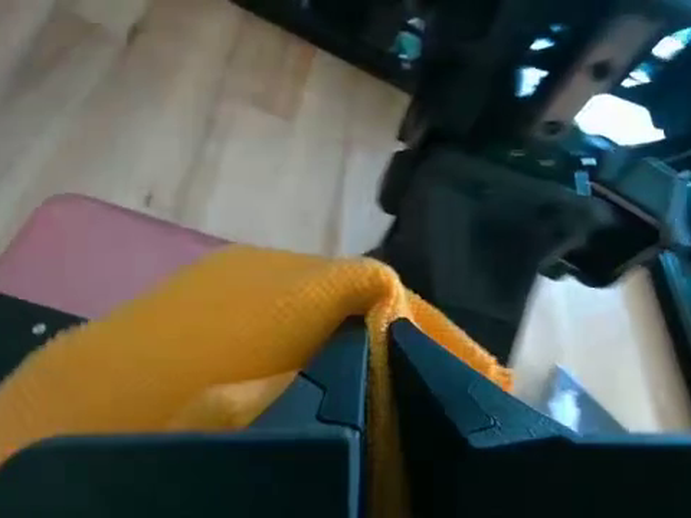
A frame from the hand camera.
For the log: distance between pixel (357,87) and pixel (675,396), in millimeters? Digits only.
399
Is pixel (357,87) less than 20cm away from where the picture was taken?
no
